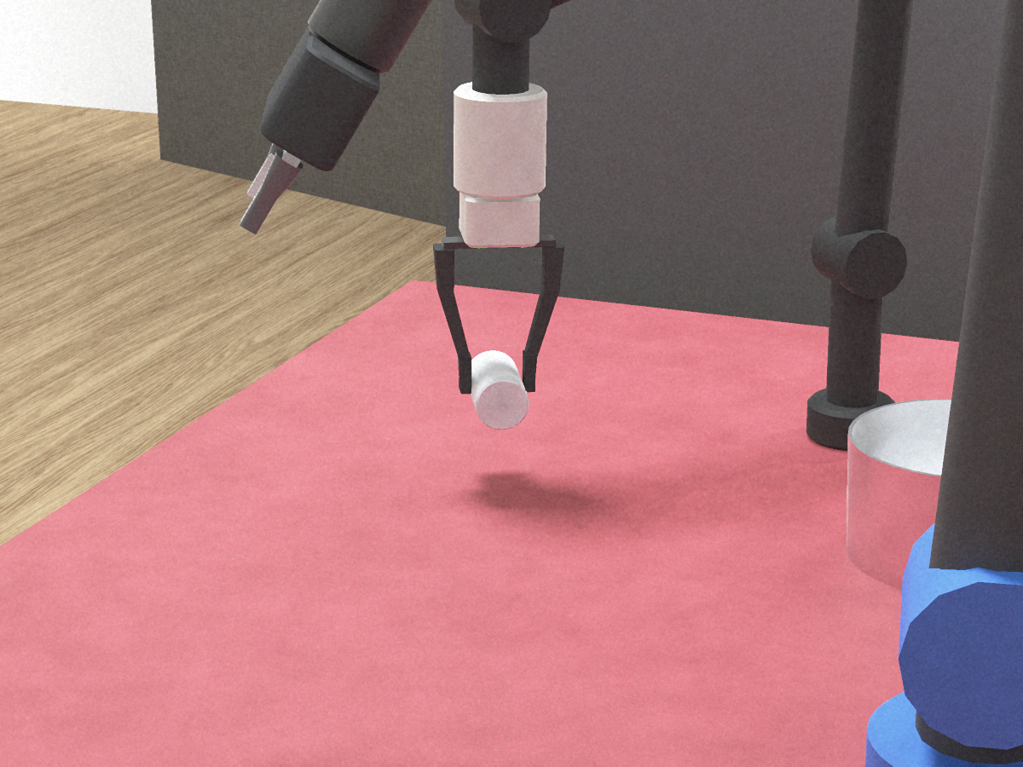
Input: Camera distance of the spot at pixel (536, 197)?
A. 0.63 m
B. 1.74 m
C. 0.38 m
D. 1.05 m
Output: B
Input: Camera distance of the cylinder @ (498, 390)?
A. 8.33 m
B. 18.04 m
C. 1.77 m
D. 3.84 m
Output: C
Input: Camera distance of the spot at pixel (513, 371)?
A. 0.85 m
B. 1.81 m
Output: B
Input: Camera distance of the spot at pixel (840, 454)?
A. 1.90 m
B. 0.94 m
Output: A
Input: Camera distance of the spot at pixel (1020, 2)?
A. 2.33 m
B. 1.20 m
C. 8.79 m
D. 4.52 m
Output: B
Input: Camera distance of the spot at pixel (862, 527)?
A. 0.38 m
B. 0.80 m
C. 3.47 m
D. 1.67 m
Output: D
